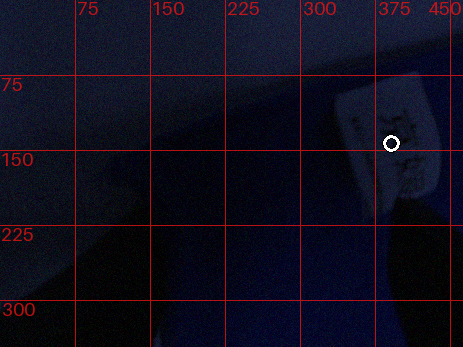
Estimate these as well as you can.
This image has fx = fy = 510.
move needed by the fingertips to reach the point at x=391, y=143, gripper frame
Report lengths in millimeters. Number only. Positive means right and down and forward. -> (29, -18, 13)
